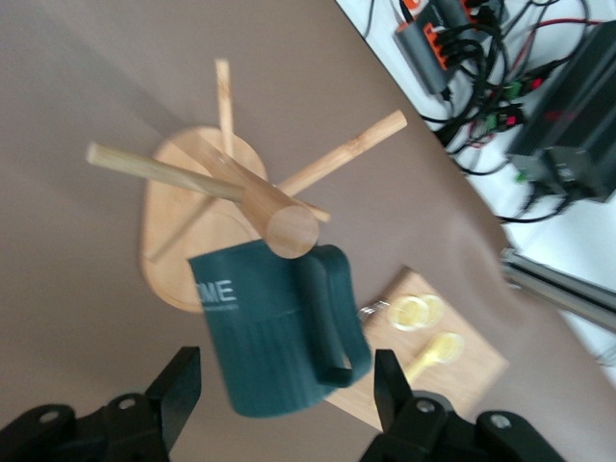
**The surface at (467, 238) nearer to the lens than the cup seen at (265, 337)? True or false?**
false

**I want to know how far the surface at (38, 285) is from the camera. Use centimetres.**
Roughly 39.1 centimetres from the viewpoint.

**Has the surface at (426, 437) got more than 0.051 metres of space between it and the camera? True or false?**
true

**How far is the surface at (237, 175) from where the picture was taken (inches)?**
Its depth is about 9.8 inches.

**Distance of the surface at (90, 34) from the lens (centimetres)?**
Roughly 34.6 centimetres.

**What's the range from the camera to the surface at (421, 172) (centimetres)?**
Maybe 52.6 centimetres.

